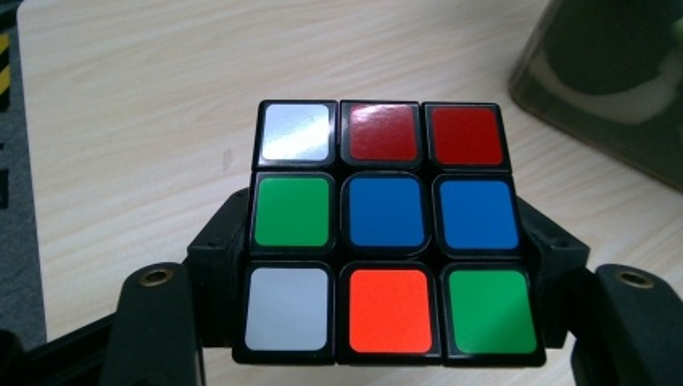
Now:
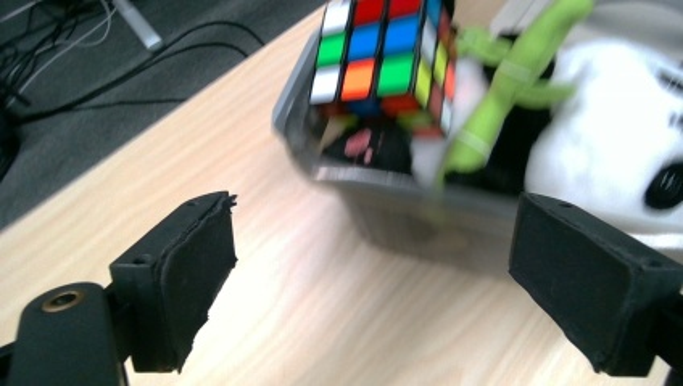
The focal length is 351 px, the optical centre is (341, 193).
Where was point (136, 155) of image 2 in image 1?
out of view
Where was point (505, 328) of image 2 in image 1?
[649, 223]
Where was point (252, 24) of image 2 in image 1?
out of view
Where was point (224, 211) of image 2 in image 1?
on the gripper
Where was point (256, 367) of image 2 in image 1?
hidden
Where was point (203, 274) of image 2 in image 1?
on the gripper
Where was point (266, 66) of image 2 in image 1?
out of view
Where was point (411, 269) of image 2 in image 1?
[559, 144]
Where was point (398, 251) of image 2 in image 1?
[551, 124]
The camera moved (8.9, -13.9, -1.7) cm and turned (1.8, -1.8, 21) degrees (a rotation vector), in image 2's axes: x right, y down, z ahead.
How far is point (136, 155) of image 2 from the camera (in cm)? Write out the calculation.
In image 1: out of view, so can't triangulate
Estimated depth ≈ 35.7 cm
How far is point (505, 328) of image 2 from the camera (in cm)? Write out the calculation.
In image 1: (649, 223)
Lens distortion: small
Corrected for the turn = (649, 223) rotated by (-1.8, 1.8, -21) degrees = (660, 117)
Disparity in y = 117 − 328 = -211 px
Pixels from centre = 117 − 193 = -76 px
Depth = (focal length × move down − pixels from centre × move ahead) / disparity = (351 × (-13.9) − (-76) × (-1.7)) / (-211) = (-4878.9 − 129.2) / (-211) = -5008.1 / (-211) = 23.7 cm
